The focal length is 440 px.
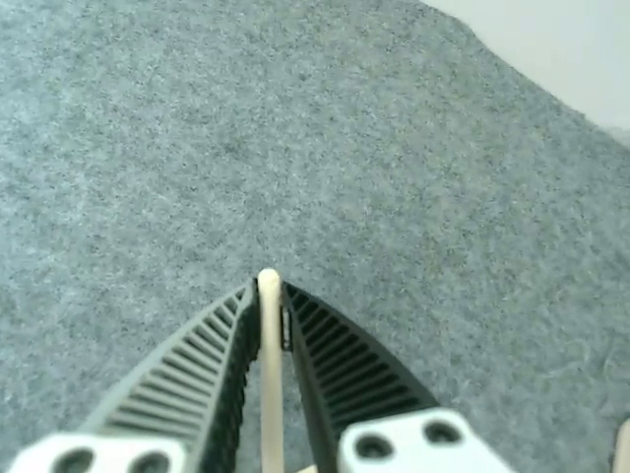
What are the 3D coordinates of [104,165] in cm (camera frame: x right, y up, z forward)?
(-9.6, 3.4, 20.5)

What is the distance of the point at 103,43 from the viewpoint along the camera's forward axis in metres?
0.23

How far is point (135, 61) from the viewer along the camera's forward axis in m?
0.23

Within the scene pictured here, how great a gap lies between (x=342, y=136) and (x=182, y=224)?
0.328ft

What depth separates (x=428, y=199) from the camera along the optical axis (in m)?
0.24

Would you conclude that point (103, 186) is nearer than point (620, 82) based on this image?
Yes

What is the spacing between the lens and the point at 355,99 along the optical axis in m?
0.26

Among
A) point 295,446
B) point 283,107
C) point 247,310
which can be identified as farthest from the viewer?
point 283,107

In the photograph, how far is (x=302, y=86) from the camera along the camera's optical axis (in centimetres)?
25.3

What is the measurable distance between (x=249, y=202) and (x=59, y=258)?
3.31 inches

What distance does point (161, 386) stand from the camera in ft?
0.29

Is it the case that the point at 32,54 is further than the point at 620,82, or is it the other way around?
the point at 620,82

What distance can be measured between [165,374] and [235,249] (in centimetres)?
11.4

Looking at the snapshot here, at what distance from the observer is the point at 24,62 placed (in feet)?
0.71

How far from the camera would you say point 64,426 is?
160mm

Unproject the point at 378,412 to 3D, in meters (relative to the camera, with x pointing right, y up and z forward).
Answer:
(0.012, -0.032, 0.084)

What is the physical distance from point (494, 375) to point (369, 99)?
163 millimetres
